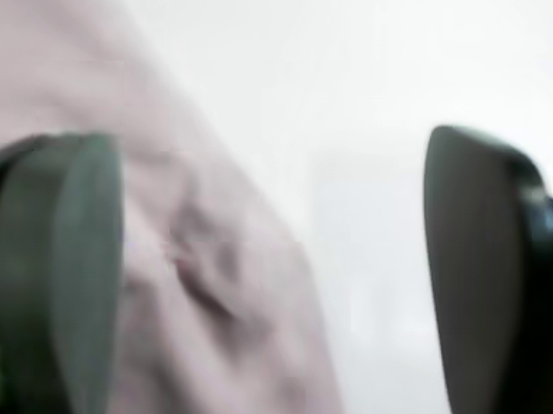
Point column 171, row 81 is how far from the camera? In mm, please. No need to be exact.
234

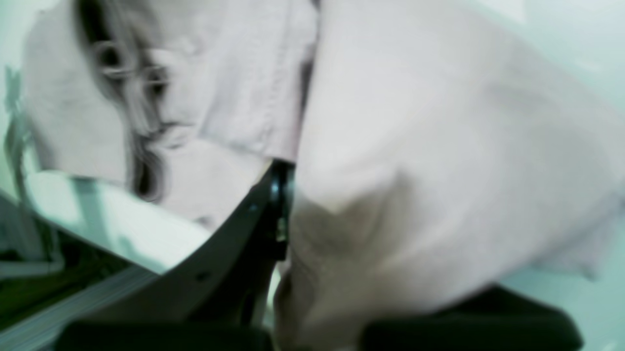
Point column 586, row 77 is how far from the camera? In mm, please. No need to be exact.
108

